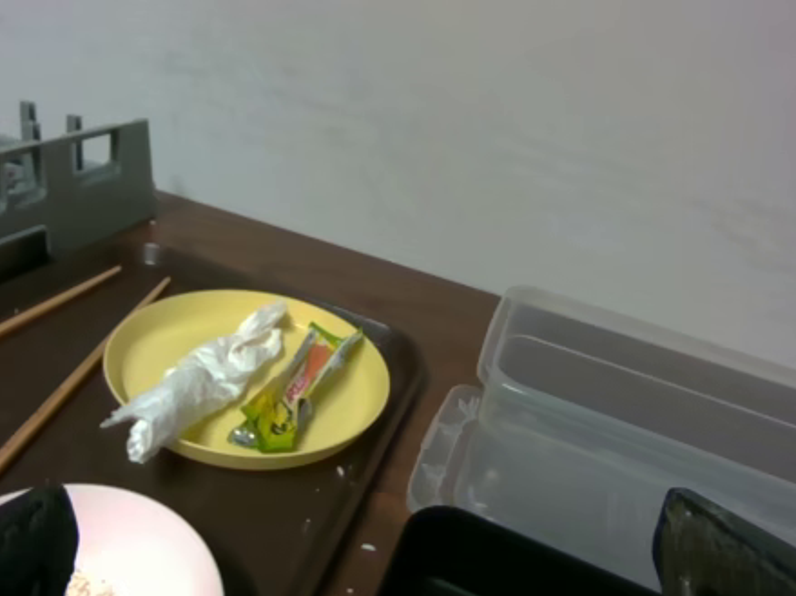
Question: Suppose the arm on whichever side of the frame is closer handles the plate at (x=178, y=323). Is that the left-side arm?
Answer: yes

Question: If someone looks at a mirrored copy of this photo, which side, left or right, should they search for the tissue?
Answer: right

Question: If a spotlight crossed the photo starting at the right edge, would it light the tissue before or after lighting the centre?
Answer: after

